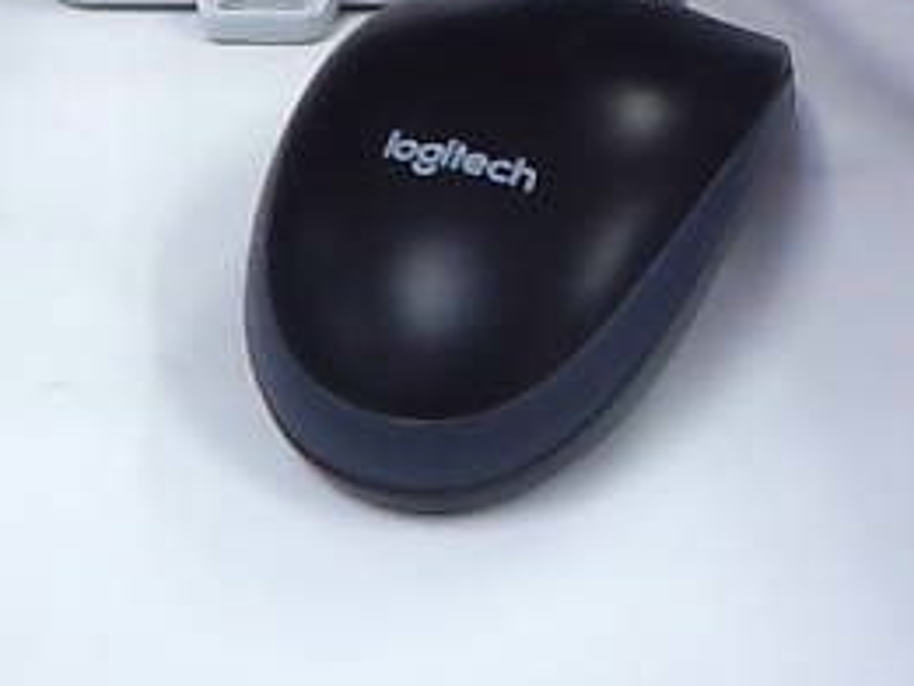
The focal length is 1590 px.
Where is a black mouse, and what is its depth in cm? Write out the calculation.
Location: (516, 169)
Endpoints: (287, 126), (676, 320)
Span in the image = √((676 - 287)² + (320 - 126)²) = 435 px
Actual span ≈ 5.7 cm
Distance from the camera = focal length · actual span / span in the image = 1590 · 5.7 / 435 = 20.8 cm
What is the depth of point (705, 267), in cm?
21.0
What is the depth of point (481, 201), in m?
0.196
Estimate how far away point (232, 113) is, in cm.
26.8
